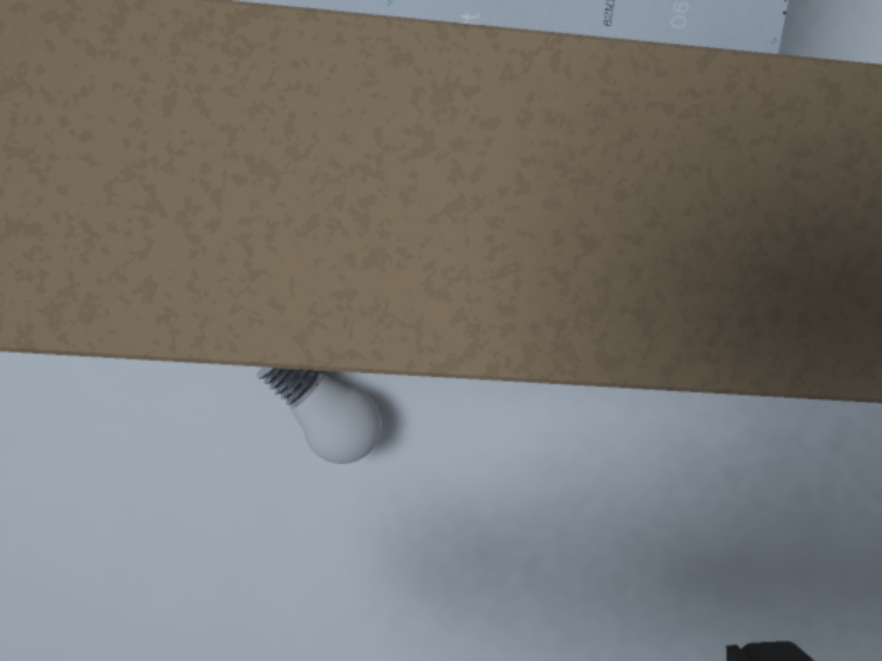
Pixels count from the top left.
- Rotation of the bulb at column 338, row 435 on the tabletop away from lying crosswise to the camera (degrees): 47
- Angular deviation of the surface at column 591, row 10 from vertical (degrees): 90
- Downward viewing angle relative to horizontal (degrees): 72
